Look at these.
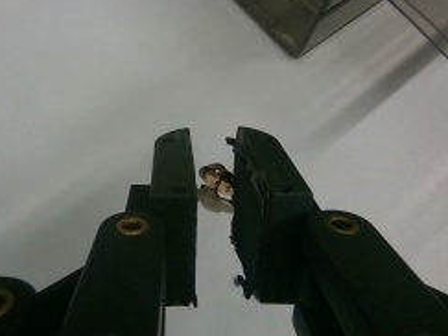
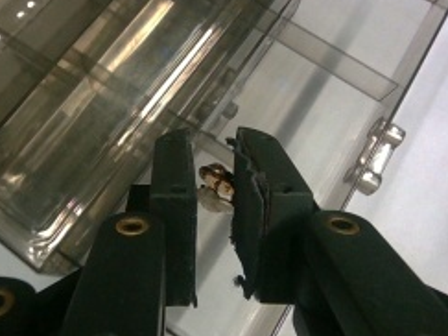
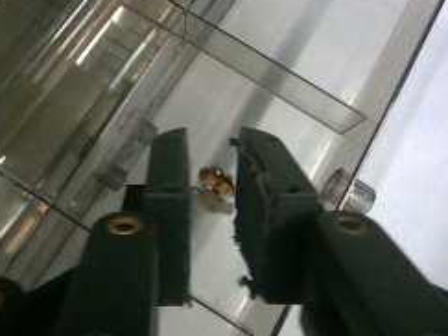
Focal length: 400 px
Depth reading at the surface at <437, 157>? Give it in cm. about 22.1 cm
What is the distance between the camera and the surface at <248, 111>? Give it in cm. about 21.4 cm
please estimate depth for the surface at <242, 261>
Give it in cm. about 19.6 cm
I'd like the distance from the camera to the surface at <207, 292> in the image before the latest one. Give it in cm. about 23.7 cm
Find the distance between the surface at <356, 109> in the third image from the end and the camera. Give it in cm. about 23.8 cm
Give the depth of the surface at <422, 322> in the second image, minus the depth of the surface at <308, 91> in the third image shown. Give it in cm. -16.5 cm
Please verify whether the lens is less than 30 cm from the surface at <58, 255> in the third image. yes
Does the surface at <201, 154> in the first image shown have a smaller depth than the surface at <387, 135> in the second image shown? no
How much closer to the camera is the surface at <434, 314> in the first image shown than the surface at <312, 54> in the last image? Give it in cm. 16.9 cm
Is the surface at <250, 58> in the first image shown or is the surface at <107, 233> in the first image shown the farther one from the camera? the surface at <250, 58> in the first image shown
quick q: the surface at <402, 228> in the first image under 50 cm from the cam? yes
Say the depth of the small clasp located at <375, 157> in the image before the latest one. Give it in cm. about 18.1 cm
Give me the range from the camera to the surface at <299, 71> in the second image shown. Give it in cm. about 28.8 cm
